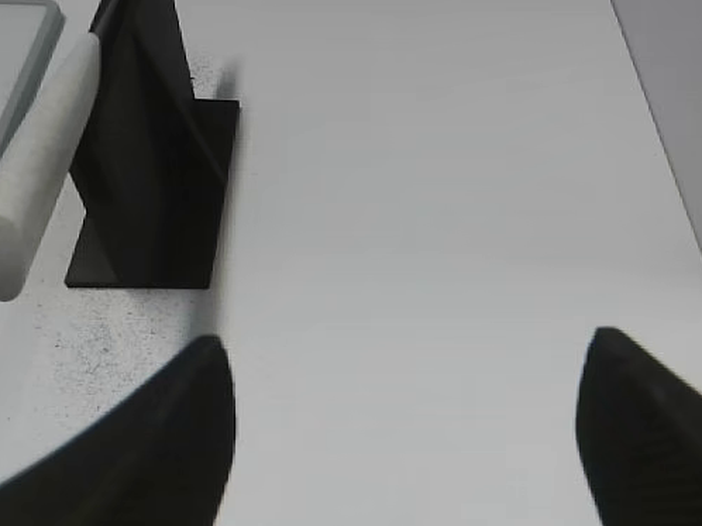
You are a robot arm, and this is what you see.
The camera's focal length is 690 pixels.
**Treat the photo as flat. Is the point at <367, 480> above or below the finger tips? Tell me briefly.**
In the photo, the point at <367, 480> is below the finger tips.

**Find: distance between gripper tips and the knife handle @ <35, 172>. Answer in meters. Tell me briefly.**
Right now, the knife handle @ <35, 172> is 0.194 m from the gripper tips.

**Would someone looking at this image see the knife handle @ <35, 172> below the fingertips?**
No.

